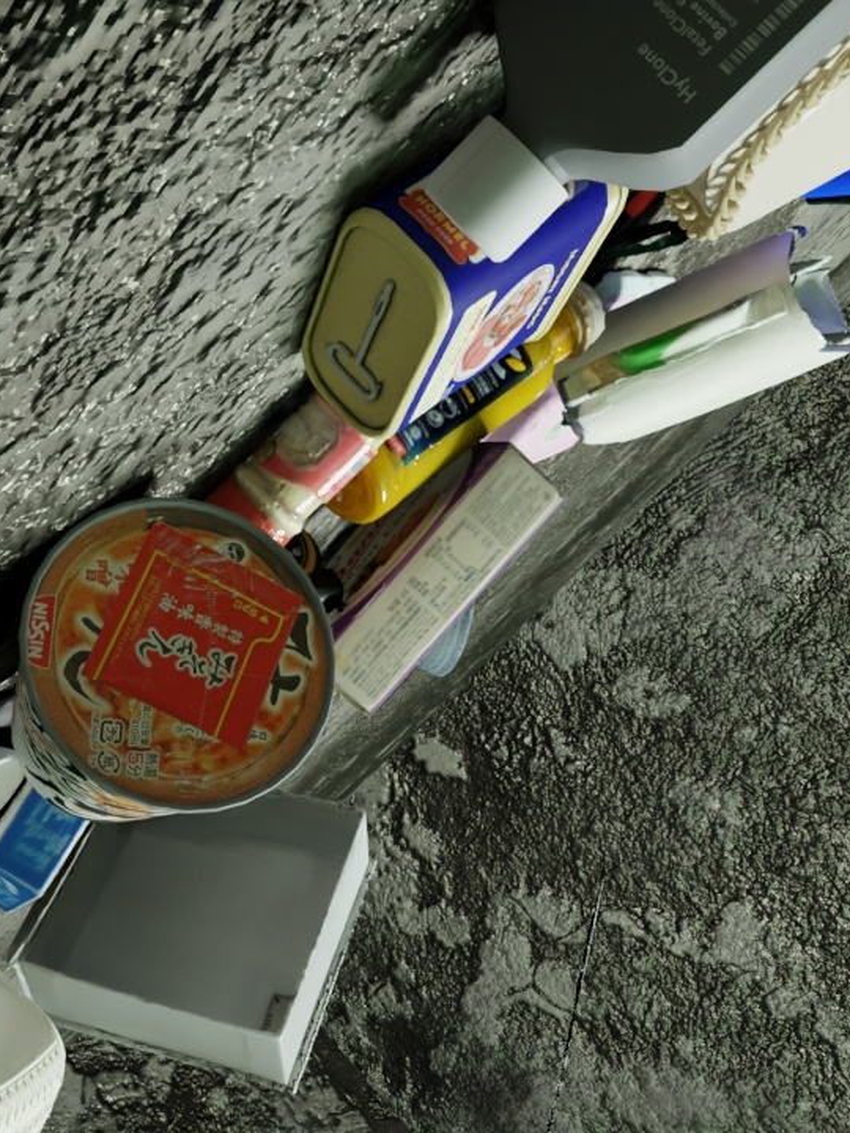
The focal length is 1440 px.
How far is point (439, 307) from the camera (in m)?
0.516
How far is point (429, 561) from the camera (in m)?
0.728
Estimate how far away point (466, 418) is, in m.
0.682
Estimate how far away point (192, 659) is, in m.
0.533
